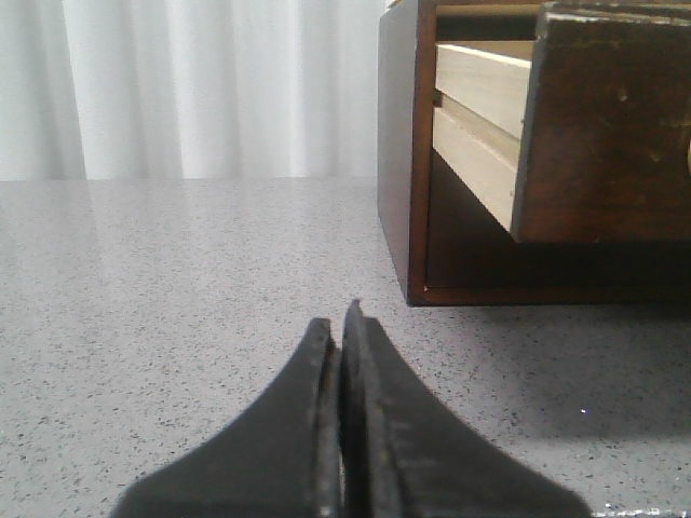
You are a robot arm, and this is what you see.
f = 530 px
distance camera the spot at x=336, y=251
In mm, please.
around 491 mm

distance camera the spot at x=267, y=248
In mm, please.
around 498 mm

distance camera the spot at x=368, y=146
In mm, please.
around 798 mm

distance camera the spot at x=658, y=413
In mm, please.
around 267 mm

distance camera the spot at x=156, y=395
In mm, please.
around 283 mm

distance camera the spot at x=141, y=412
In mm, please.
around 269 mm

